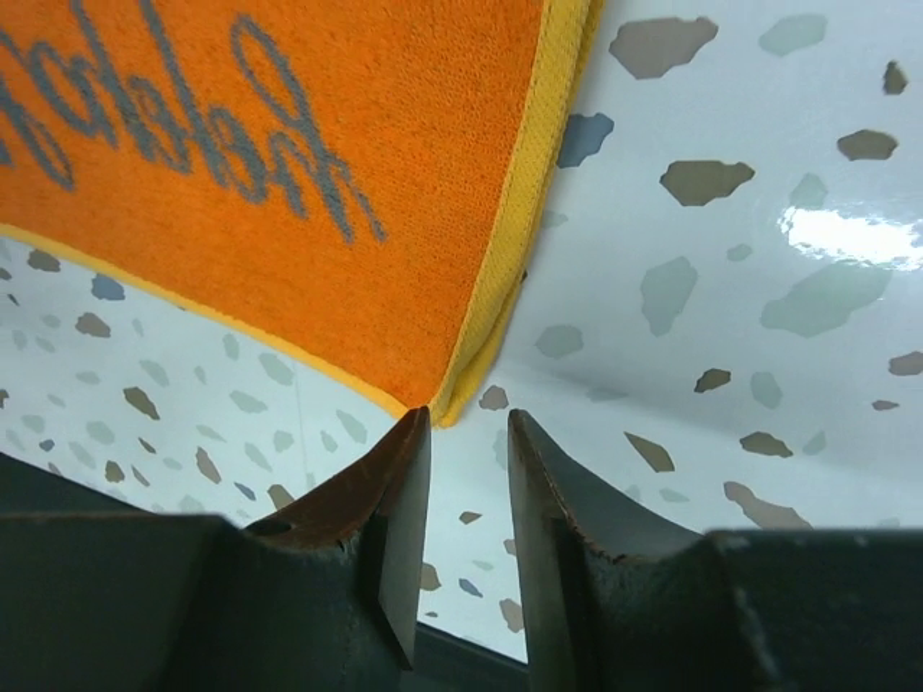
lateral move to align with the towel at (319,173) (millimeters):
left 41
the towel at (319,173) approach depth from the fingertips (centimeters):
5.6
